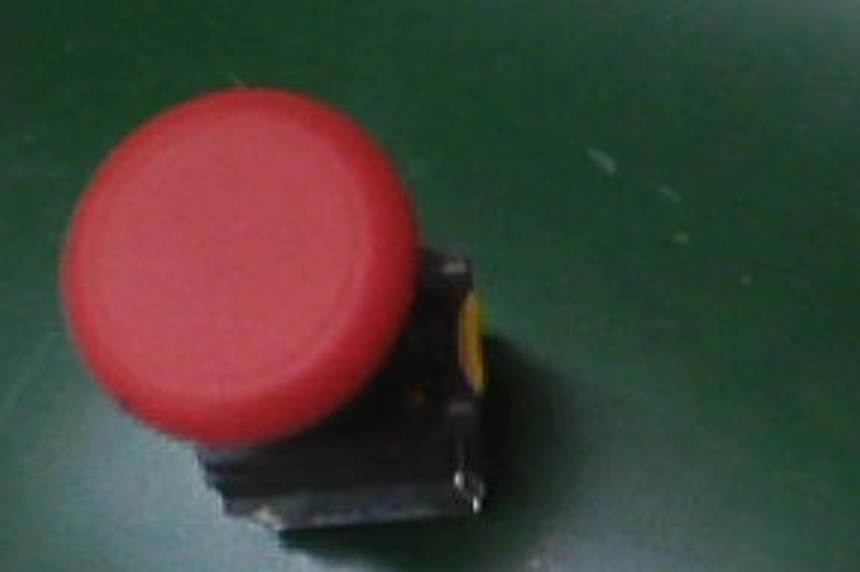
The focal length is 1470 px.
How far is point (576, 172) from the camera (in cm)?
22.4
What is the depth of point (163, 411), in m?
0.150
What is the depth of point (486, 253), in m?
0.223
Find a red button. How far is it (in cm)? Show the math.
Pixel: (244, 244)
Edge pixels: (239, 91), (239, 444)
Apparent size = 444 - 91 = 353 px
Actual size ≈ 3.8 cm
Distance = focal length * actual size / apparent size = 1470 * 3.8 / 353 = 15.8 cm
